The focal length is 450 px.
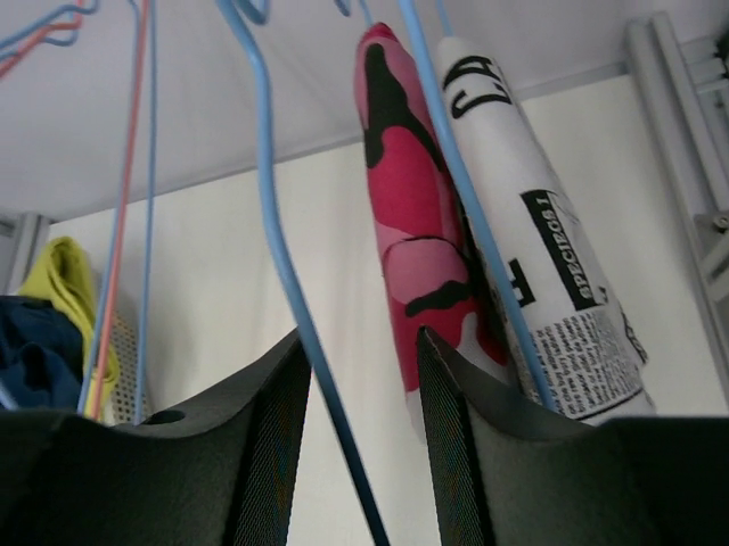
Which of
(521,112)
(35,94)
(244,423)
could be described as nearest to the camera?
(244,423)

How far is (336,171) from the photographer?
24.75 inches

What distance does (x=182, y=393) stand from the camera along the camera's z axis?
0.608m

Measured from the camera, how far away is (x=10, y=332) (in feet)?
1.836

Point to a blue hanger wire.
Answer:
(277, 228)

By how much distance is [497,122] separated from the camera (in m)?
0.219

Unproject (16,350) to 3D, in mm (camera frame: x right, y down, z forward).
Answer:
(-444, 95, 554)

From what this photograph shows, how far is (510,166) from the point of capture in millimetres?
210

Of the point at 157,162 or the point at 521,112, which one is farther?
the point at 157,162

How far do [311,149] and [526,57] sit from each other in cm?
31.5

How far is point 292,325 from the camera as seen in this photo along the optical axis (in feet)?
1.880

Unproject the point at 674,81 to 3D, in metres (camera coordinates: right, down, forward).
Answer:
(0.310, -0.198, 0.447)

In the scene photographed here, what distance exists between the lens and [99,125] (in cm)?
61.7

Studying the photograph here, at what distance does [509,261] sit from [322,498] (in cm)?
40.0

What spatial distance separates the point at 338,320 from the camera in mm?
549

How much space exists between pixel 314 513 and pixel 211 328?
0.285 metres

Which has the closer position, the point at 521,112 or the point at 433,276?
the point at 433,276

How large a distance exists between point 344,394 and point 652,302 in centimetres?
33.3
